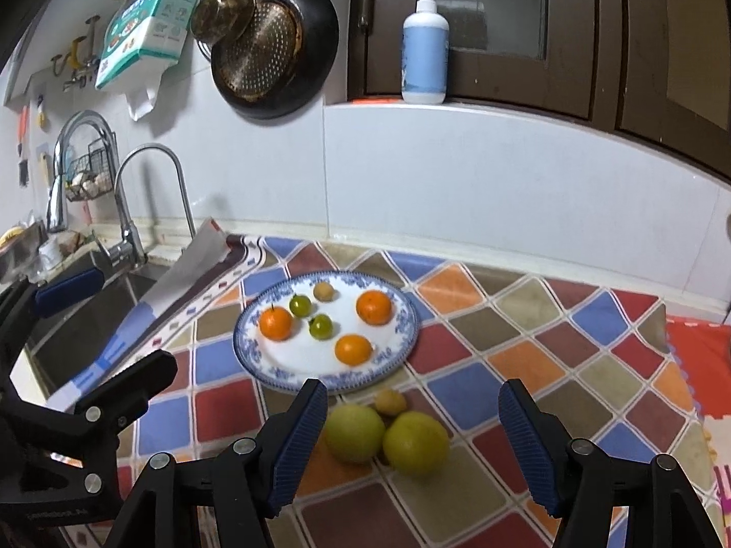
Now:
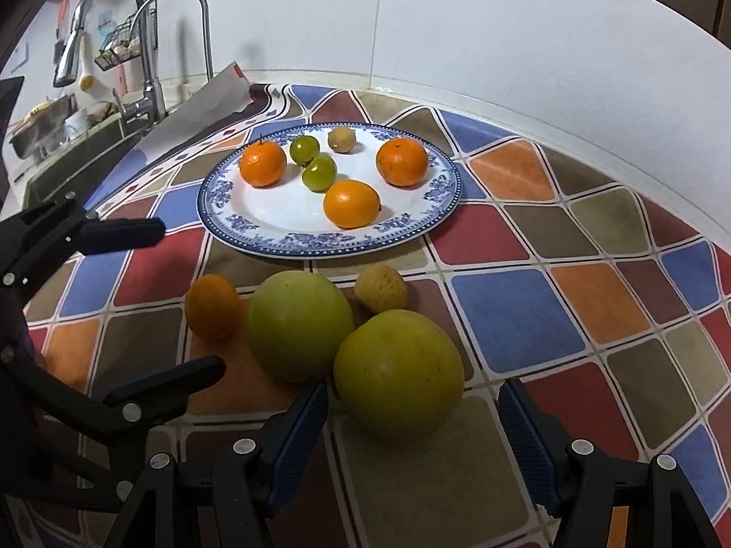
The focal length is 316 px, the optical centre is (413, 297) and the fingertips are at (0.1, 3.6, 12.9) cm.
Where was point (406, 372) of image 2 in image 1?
[421, 440]
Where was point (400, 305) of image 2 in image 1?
[404, 408]
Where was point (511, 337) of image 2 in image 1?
[471, 408]
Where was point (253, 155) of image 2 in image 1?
[268, 318]
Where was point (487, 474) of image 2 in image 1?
[475, 482]
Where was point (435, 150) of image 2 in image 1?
[391, 286]
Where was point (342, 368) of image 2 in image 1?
[388, 447]
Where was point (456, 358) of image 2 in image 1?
[442, 429]
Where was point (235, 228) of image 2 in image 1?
[279, 378]
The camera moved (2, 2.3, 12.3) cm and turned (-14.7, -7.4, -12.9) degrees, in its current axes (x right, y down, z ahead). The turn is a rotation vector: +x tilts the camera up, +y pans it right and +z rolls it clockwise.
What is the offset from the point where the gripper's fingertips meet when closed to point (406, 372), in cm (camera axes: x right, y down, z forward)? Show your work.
Match in image 1: (421, 440)
Lens distortion: small
With the camera's turn undone = (421, 440) rotated by (14.7, 7.4, 12.9) degrees = (439, 354)
Parallax in x = 439 - 406 = 33 px
Pixels from centre = 439 - 413 = 26 px
Depth = (focal length × move right - pixels from centre × move ahead) / parallax = (316 × 2 - 26 × 12.3) / 33 = (632 - 319.8) / 33 = 312.2 / 33 = 9.5 cm
Right of the camera = (x - centre x) × depth / focal length = (406 - 413) × 9.5 / 316 = -0.2 cm
Down from the camera = (y - centre y) × depth / focal length = (372 - 297) × 9.5 / 316 = 2.3 cm
Offset = (right, down, depth) - fingertips = (-0.2, 2.3, 9.5) - (0.1, 3.6, 12.9) = (-0.3, -1.3, -3.4) cm
If I closed now, would that point be between the fingertips? no
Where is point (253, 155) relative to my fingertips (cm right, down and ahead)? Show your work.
Match in image 1: (268, 318)
Lens distortion: too large to triangulate
Depth by eye ≈ 21.1 cm
Right of the camera ≈ -12.8 cm
Down from the camera ≈ -11.4 cm
Offset = (right, down, depth) - fingertips = (-12.8, -11.4, 21.1) - (0.1, 3.6, 12.9) = (-12.9, -15.0, 8.2) cm
If I closed now, would that point be between the fingertips? no
